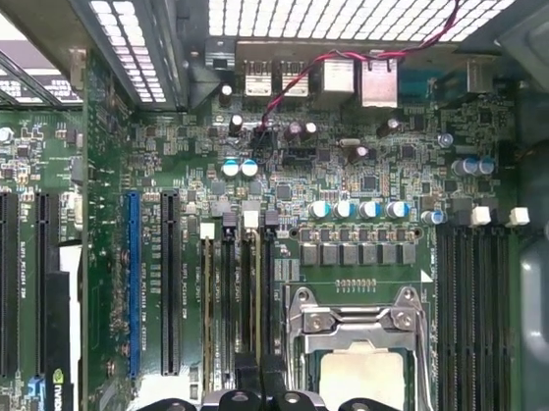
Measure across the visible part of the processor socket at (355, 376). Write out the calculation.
True size ≈ 4.3 cm
Edges: (321, 378), (404, 374)
Size in pixels = √((404 - 321)² + (378 - 374)²) = 83 px
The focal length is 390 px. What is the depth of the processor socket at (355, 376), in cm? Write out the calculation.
Distance = focal length · true size / size in pixels = 390 · 4.3 / 83 = 20.2 cm
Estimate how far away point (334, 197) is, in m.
0.204
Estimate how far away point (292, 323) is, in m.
0.199
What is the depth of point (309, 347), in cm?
19.5
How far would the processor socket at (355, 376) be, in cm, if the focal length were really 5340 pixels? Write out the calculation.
Distance = focal length · true size / size in pixels = 5340 · 4.3 / 83 = 276.7 cm
